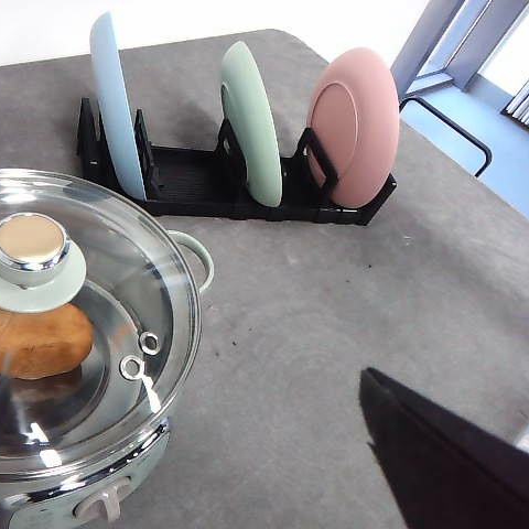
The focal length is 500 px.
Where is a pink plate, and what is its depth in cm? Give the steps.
Location: (352, 116)
Endpoints: (336, 58), (379, 190)
Apparent span = √((379 − 336)² + (190 − 58)²) = 139 px
Actual span ≈ 18.0 cm
Distance from the camera = focal length × actual span ÷ apparent span = 500 × 18.0 ÷ 139 = 64.7 cm
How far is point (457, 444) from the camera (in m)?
0.09
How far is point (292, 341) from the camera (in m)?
0.56
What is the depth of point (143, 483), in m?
0.42
